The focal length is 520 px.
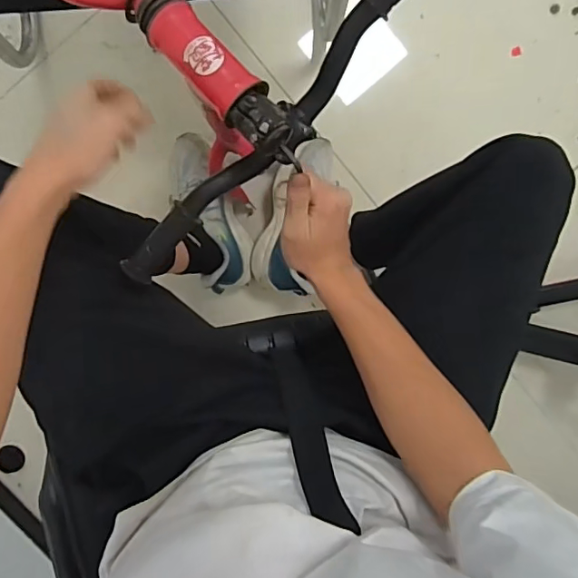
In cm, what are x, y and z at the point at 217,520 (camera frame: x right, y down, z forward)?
(-4.9, 15.6, 35.8)

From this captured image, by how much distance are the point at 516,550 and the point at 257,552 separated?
164 mm

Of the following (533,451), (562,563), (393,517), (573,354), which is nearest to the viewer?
(562,563)

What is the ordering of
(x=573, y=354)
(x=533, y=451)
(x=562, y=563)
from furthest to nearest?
(x=533, y=451) → (x=573, y=354) → (x=562, y=563)

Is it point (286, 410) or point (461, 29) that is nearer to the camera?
point (286, 410)

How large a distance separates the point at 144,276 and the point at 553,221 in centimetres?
42.0

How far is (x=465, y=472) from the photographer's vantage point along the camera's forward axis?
436 mm

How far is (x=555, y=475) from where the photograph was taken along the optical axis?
1146 mm

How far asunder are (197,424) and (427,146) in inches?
28.56

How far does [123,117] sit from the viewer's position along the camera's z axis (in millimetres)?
388

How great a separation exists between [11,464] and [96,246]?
698mm

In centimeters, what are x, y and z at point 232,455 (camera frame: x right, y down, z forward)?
(-5.2, 15.1, 48.1)

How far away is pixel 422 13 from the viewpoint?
0.939 m

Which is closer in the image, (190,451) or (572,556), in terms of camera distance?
(572,556)

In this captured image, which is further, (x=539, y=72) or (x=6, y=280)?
(x=539, y=72)

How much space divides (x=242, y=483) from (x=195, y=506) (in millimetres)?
44

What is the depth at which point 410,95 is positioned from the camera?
95.9 cm

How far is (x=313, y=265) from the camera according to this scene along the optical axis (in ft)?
1.611

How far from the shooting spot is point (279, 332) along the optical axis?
640 mm

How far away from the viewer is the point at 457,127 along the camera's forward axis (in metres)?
0.995

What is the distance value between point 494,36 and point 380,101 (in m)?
0.256

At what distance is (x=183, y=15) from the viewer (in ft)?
1.372

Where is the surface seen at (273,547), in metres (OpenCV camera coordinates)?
(-0.011, 0.178, 0.369)
